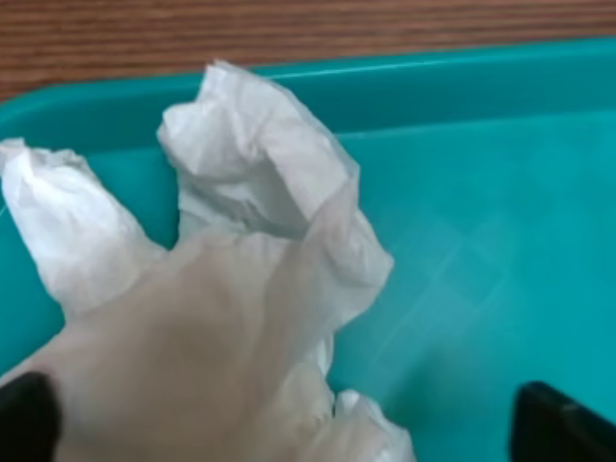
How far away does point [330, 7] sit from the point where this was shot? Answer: Its depth is about 165mm.
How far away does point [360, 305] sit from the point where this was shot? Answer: Its depth is about 107mm.
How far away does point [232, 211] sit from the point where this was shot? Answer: Its depth is about 123mm.
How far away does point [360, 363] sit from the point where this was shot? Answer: Its depth is about 143mm.
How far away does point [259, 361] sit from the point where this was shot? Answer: Its depth is about 100mm.
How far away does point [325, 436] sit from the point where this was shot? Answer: Its depth is about 97mm.
